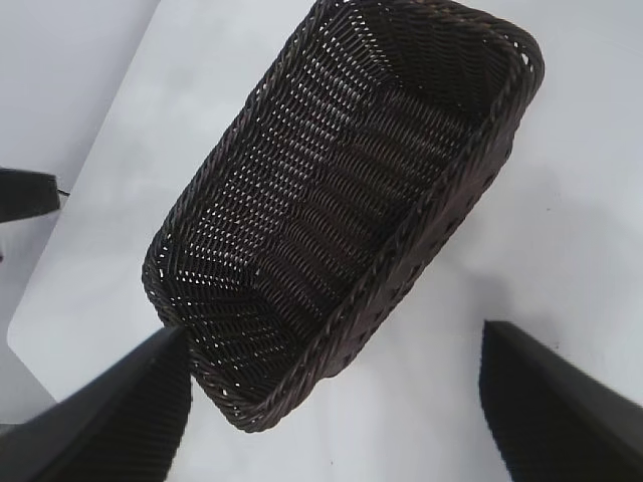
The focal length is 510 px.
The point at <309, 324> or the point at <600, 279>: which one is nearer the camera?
Should be the point at <600, 279>.
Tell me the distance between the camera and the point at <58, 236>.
It's roughly 0.647 m from the lens.
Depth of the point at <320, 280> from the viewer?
Close to 0.397 m.
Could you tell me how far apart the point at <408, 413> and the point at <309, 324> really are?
0.094 m
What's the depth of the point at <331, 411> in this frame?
Looks like 0.374 m.
